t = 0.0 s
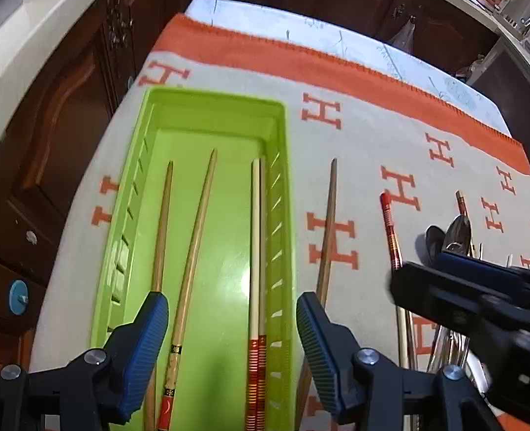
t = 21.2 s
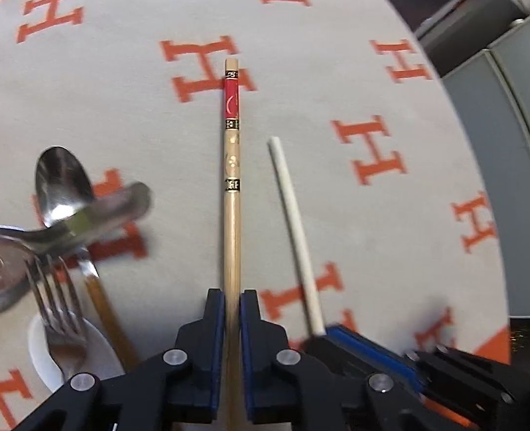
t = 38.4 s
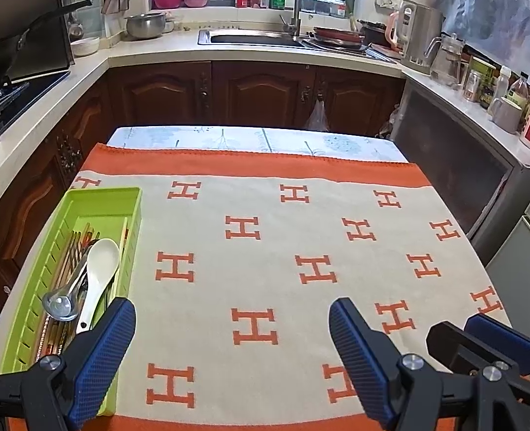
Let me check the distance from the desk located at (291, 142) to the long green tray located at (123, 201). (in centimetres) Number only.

37.2

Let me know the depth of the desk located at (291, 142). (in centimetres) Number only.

62.9

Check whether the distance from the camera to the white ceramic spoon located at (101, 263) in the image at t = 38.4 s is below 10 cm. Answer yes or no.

no

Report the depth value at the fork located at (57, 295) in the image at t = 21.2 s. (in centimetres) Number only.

10.5

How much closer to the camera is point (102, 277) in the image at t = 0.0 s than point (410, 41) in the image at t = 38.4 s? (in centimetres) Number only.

85.3

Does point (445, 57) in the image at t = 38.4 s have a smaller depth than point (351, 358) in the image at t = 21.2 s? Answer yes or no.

no

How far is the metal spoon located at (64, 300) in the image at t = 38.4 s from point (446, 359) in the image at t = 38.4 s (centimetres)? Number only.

33.7

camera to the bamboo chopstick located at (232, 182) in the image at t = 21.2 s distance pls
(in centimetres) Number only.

14.3

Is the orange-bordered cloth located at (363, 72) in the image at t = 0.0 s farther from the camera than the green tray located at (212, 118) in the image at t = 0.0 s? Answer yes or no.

yes

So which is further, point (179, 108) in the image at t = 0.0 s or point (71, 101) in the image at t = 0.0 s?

point (71, 101) in the image at t = 0.0 s

